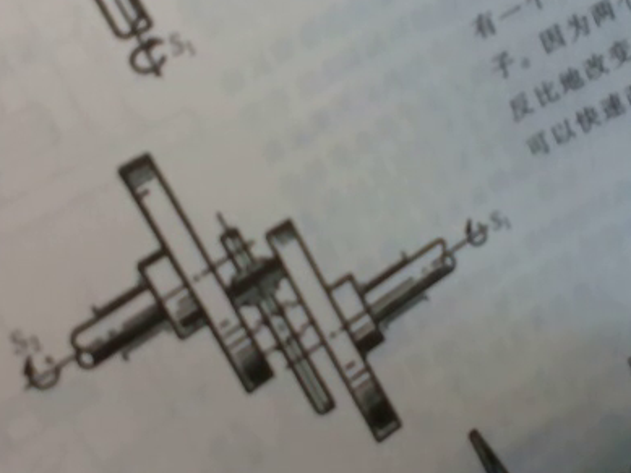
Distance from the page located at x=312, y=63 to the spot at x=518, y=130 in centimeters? 2.3
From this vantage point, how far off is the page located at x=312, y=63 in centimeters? 9.4
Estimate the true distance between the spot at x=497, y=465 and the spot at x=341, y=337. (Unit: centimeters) 2.3
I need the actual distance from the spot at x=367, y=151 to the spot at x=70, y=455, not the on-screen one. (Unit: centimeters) 4.1
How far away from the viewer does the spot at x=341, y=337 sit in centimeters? 9.7
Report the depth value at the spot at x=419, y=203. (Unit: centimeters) 9.9
